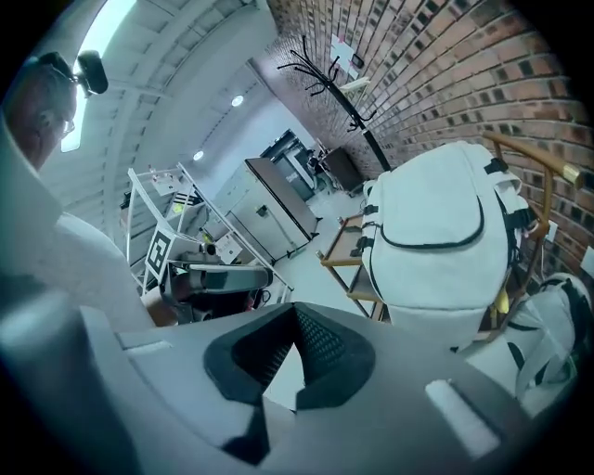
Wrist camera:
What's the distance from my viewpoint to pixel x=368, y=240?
0.353m.
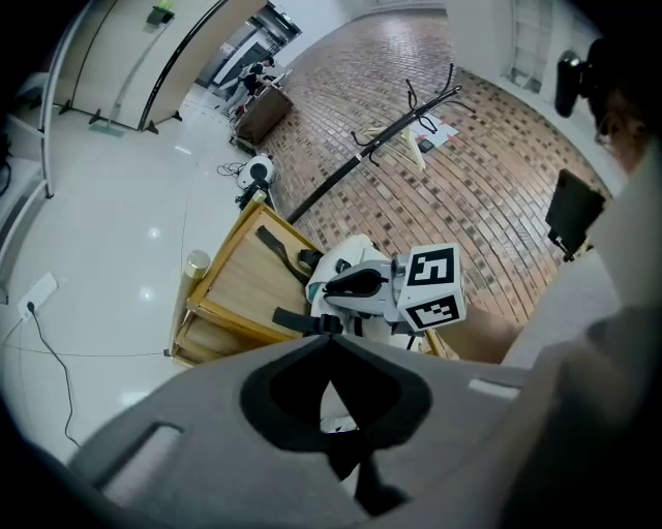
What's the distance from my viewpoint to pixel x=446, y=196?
0.729m.
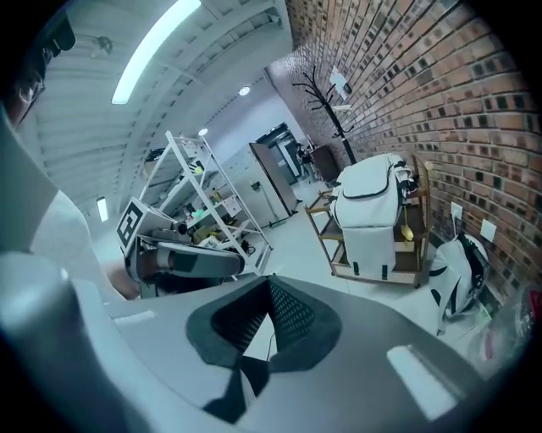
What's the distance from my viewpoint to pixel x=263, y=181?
2.598m.
